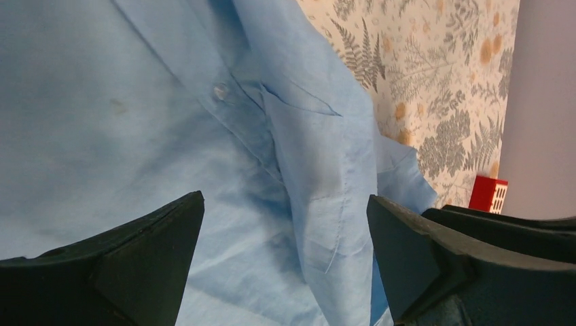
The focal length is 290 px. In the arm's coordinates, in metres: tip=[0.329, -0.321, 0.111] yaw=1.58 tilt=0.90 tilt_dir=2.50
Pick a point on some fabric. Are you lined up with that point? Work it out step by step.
Fabric: pixel (172, 98)
Going straight down, the gripper lands at: (210, 171)
Offset right in the picture ≈ -0.025 m
Offset up in the picture ≈ 0.054 m
Picture right, in the arm's axes = (cos(yaw), sin(yaw)) = (cos(1.58), sin(1.58)) = (-0.009, 1.000)
Picture up, in the arm's axes = (-sin(yaw), cos(yaw)) = (-1.000, -0.009)
Move = offset right * picture right + offset up * picture up = -0.025 * (-0.009, 1.000) + 0.054 * (-1.000, -0.009) = (-0.054, -0.025) m
Goal = tip + move = (0.329, -0.321) + (-0.054, -0.025) = (0.275, -0.346) m
Distance to move = sqrt((-0.054)^2 + (-0.025)^2) = 0.060 m
Lined up (within 0.02 m)? 0.060 >= 0.02, so no
